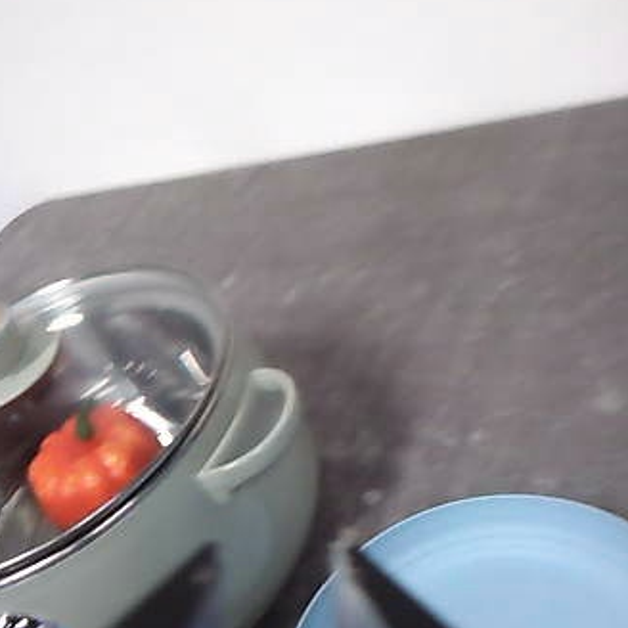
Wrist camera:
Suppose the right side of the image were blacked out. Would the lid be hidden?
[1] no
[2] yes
[1] no

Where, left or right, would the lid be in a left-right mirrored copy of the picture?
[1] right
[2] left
[1] right

